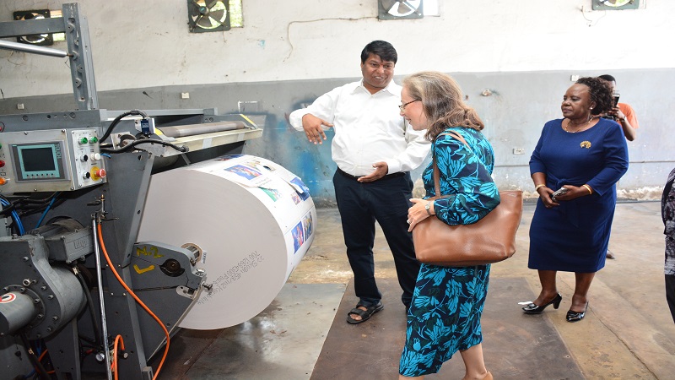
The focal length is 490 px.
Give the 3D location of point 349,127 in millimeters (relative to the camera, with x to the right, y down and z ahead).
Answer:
(65, -334, 2578)

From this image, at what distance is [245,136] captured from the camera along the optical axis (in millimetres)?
2785

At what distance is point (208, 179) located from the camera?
6.73 feet

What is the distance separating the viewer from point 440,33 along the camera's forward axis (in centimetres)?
531

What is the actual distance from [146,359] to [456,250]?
138 centimetres

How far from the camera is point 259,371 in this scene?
2219mm

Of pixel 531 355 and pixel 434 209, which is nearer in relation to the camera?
pixel 434 209

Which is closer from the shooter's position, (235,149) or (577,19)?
(235,149)

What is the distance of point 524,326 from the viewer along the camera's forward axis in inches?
101

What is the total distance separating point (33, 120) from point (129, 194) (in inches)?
18.8

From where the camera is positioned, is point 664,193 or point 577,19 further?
point 577,19

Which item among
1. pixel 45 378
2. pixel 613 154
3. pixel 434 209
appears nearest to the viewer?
pixel 434 209

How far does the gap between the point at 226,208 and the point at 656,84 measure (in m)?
5.25

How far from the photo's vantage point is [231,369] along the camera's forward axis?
224 centimetres

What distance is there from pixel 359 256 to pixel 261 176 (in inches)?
29.6

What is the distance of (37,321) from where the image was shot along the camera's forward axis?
171cm

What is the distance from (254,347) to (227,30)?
4079 mm

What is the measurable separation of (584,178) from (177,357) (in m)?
2.21

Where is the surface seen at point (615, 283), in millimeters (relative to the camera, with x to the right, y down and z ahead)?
(1823, 611, 3180)

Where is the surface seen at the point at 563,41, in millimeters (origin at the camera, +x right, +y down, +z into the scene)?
(2445, -1604, 5254)

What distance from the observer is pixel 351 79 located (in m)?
5.41

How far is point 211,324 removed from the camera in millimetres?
2223

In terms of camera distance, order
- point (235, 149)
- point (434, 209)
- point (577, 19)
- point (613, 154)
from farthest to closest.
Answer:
point (577, 19) > point (235, 149) > point (613, 154) > point (434, 209)
